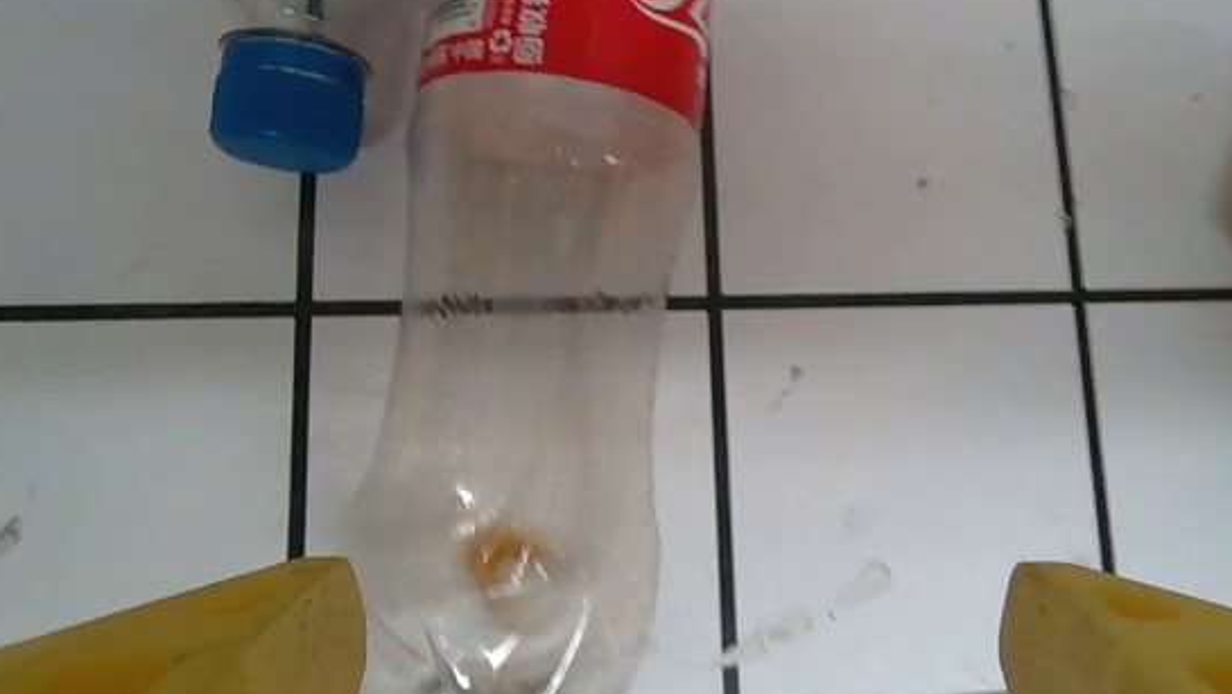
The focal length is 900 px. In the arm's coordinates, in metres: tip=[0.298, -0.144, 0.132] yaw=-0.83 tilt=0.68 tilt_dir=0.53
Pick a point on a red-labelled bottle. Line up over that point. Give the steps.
Red-labelled bottle: pixel (552, 254)
Going straight down, the gripper lands at: (592, 526)
Error right in the image ~ -0.012 m
Error up in the image ~ 0.057 m
Image right, in the arm's axes = (cos(yaw), sin(yaw)) = (cos(-0.83), sin(-0.83)) = (0.675, -0.738)
Image up, in the arm's axes = (-sin(yaw), cos(yaw)) = (0.738, 0.675)
Move = error right * image right + error up * image up = -0.012 * (0.675, -0.738) + 0.057 * (0.738, 0.675) = (0.034, 0.047) m
New position = tip + move = (0.298, -0.144) + (0.034, 0.047) = (0.332, -0.097) m
Distance to move = sqrt(0.034**2 + 0.047**2) = 0.058 m
Lined up to begin with (within 0.02 m)? 0.058 >= 0.02, so no
